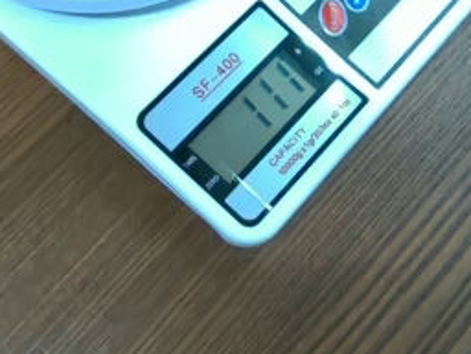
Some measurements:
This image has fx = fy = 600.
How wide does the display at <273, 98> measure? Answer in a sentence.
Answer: The real-world width of the display at <273, 98> is close to 2.0 centimeters.
